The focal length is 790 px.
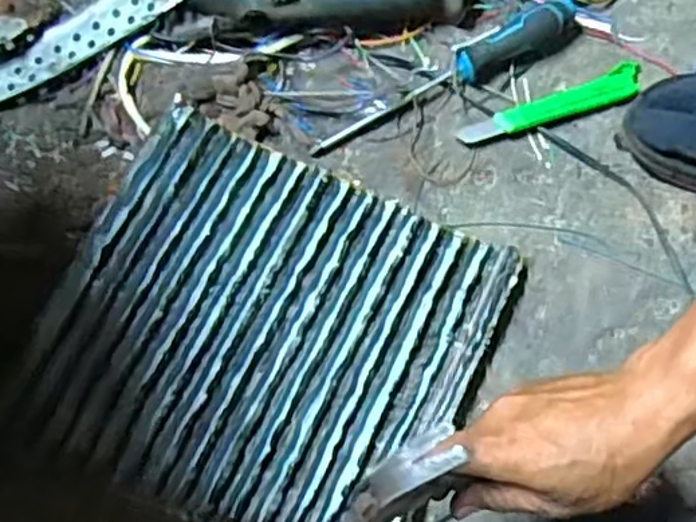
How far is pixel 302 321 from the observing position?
1.935ft

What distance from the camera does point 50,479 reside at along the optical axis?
1.795 feet

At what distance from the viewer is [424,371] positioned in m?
0.578

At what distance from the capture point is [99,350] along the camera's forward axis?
578mm

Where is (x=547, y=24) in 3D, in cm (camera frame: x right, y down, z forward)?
(17.1, -20.2, 68.4)

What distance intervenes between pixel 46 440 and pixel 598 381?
373 millimetres

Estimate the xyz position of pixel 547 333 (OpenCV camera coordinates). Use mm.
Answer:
(156, 57, 611)

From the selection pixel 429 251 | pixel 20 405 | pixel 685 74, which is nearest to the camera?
pixel 20 405

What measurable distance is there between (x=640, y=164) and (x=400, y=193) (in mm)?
201

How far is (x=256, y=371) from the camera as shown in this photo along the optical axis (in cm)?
57.5

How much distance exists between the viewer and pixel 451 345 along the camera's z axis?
584mm

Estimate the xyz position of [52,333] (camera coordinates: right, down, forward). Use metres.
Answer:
(-0.211, 0.052, 0.574)

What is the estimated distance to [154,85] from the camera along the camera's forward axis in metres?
0.662

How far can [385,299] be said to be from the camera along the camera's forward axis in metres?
0.597

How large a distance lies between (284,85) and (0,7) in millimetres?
248

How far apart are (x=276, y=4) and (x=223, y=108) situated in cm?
9.6

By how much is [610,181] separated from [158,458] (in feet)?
1.372

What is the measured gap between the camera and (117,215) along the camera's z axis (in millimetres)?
608

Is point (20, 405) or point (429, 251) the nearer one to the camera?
point (20, 405)

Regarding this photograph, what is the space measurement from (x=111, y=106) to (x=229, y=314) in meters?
0.217

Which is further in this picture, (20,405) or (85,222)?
(85,222)

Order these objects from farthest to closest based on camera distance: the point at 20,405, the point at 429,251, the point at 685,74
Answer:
1. the point at 685,74
2. the point at 429,251
3. the point at 20,405
